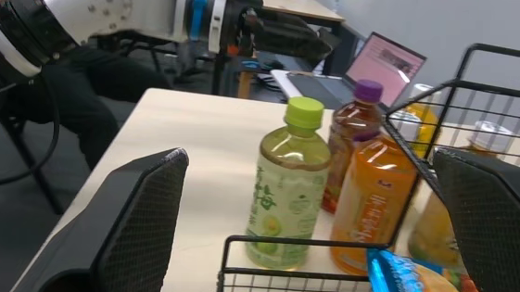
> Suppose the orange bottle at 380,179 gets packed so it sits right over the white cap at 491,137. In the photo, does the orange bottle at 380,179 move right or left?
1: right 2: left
1
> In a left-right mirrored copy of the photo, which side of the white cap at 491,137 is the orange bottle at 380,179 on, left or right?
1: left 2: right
2
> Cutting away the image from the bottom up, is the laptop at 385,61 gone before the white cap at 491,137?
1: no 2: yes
1
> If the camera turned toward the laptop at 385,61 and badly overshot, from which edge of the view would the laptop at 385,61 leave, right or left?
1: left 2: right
1
